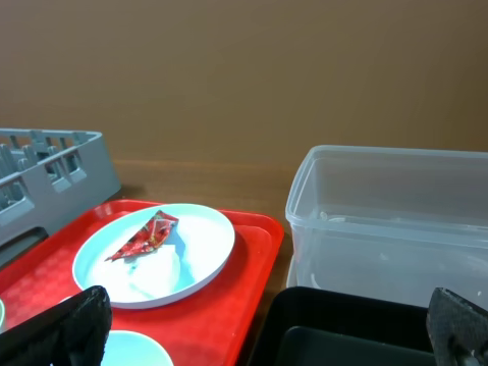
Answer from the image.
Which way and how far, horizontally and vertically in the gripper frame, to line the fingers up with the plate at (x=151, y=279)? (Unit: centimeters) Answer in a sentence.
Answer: The alignment correction needed for the plate at (x=151, y=279) in the gripper frame is 12.9 centimeters to the left and 17.4 centimeters down.
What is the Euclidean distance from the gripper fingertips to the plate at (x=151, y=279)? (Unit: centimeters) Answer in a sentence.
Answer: The fingertips are 30.0 centimeters from the plate at (x=151, y=279).
